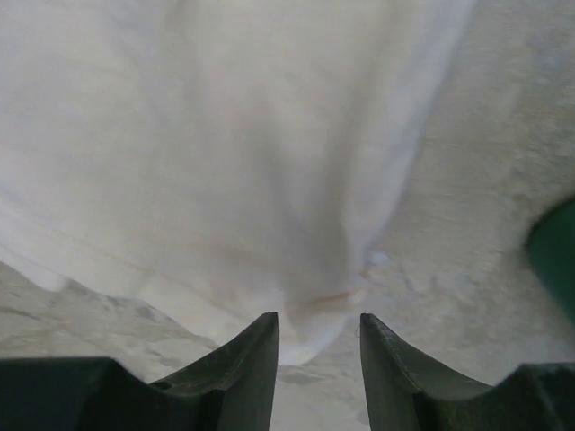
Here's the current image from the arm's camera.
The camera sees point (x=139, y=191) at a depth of 15.4 cm.
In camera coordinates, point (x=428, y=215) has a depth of 16.5 cm.
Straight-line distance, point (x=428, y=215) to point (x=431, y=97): 5.3 cm.
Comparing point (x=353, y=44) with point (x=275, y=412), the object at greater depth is point (x=275, y=412).
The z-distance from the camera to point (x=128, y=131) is 13.8 cm.
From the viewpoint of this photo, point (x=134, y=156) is 14.4 cm away.
